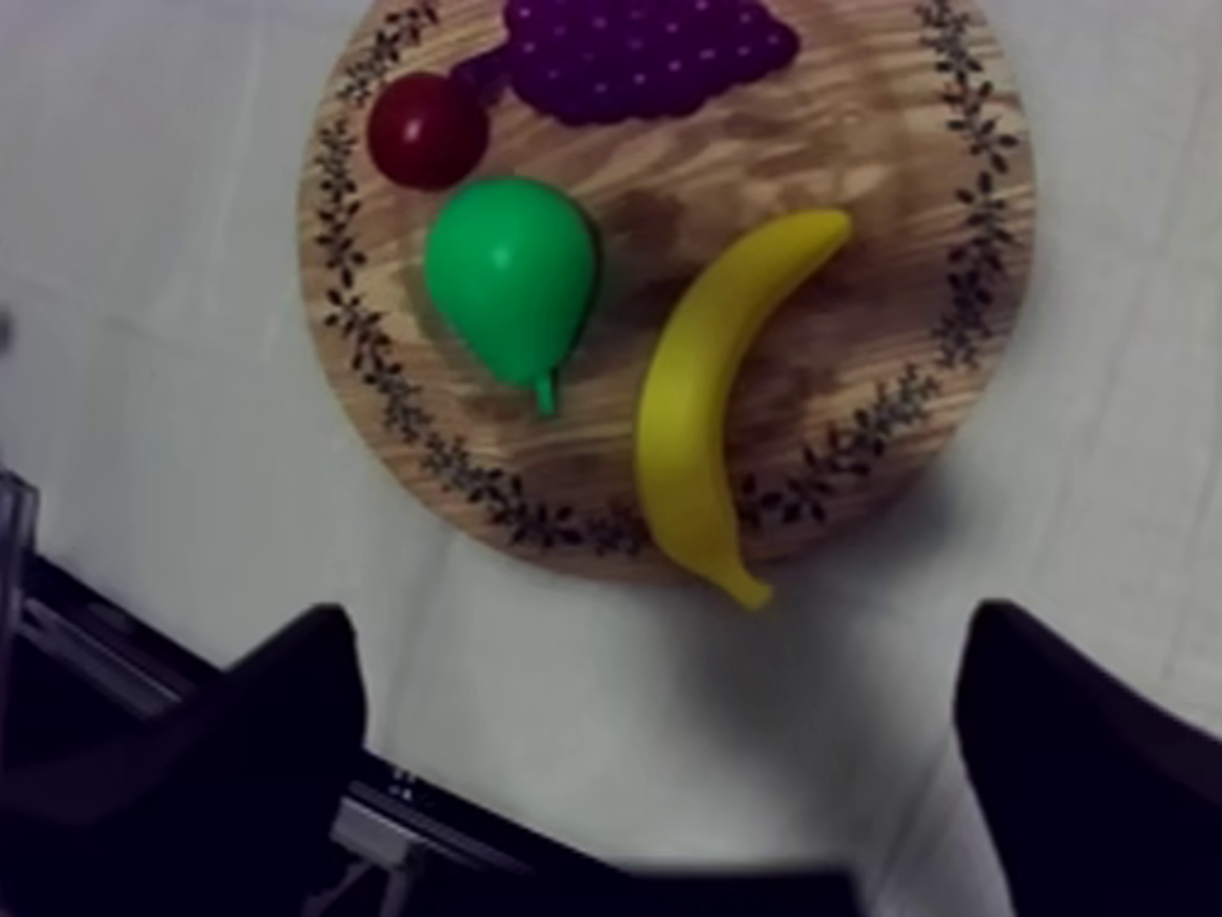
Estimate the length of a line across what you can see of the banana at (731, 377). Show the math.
Physical size ≈ 12.7 cm
Edge pixels: (689, 570), (766, 224)
Apparent size = √((766 - 689)² + (570 - 224)²) = 354 px
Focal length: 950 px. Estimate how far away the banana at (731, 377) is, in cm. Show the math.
Distance = focal length × physical size / apparent size = 950 × 12.7 / 354 = 34.1 cm
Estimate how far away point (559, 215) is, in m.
0.328
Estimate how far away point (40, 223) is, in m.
0.416
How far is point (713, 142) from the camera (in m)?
0.361
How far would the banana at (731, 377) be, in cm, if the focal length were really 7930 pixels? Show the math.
Distance = focal length × physical size / apparent size = 7930 × 12.7 / 354 = 284.5 cm
